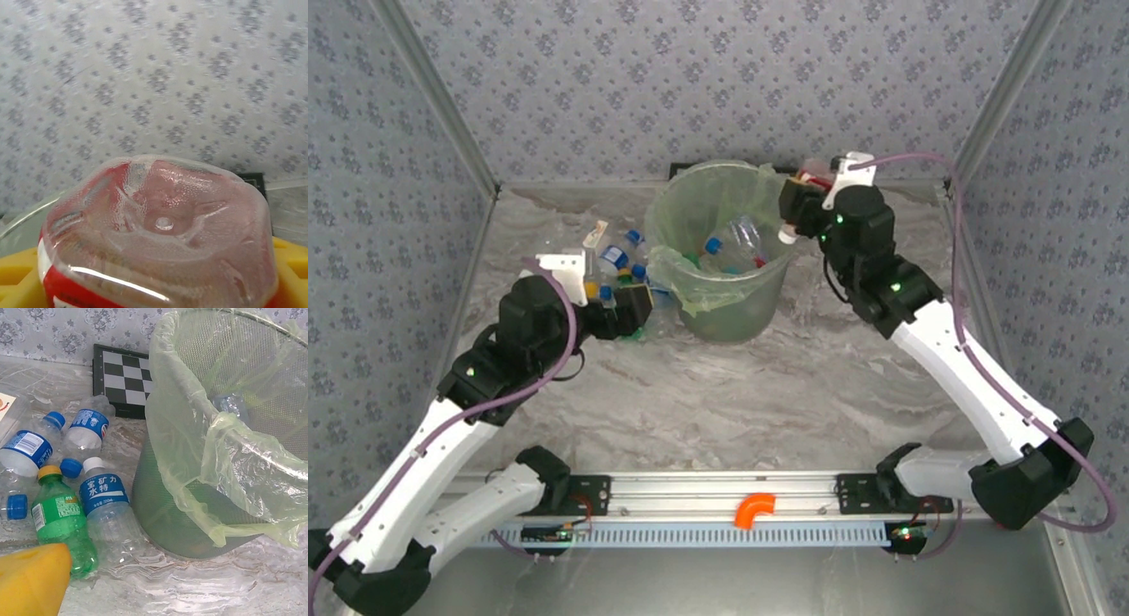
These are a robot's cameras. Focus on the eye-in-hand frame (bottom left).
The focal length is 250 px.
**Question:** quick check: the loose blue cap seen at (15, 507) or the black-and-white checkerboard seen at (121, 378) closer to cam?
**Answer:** loose blue cap

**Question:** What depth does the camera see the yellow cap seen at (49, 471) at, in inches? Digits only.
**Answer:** 13.8

